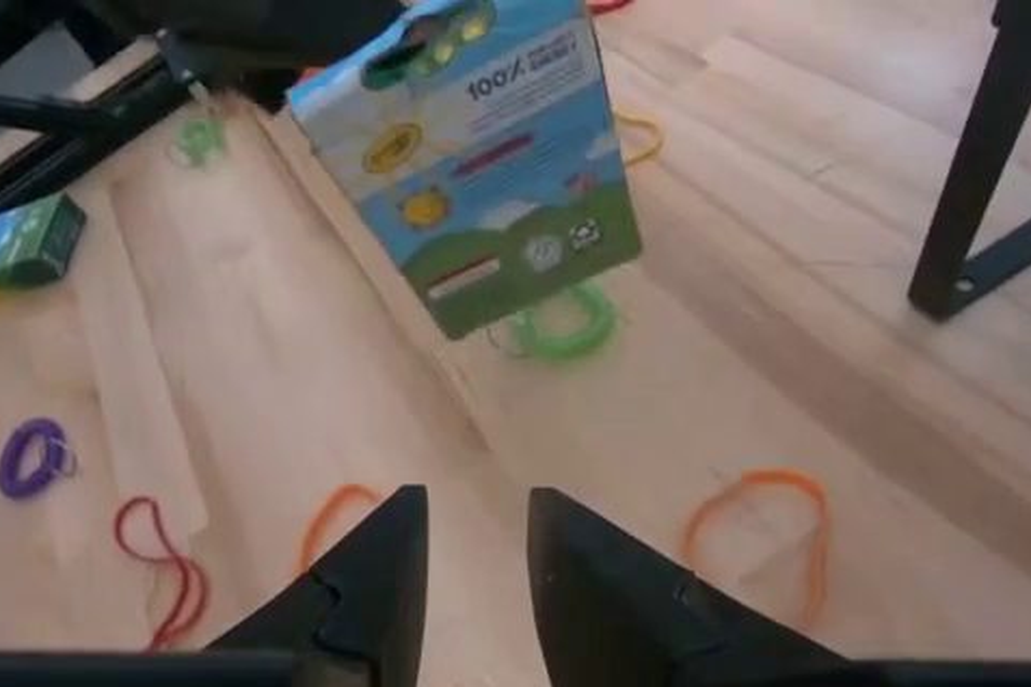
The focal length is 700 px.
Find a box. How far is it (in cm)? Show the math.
Location: (457, 122)
Edge pixels: (358, 208), (607, 93)
Size in pixels = √((607 - 358)² + (208 - 93)²) = 274 px
Actual size ≈ 7.3 cm
Distance from the camera = focal length × actual size / size in pixels = 700 × 7.3 / 274 = 18.6 cm
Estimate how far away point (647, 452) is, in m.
0.291
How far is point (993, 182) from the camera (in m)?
0.214
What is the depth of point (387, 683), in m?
0.064
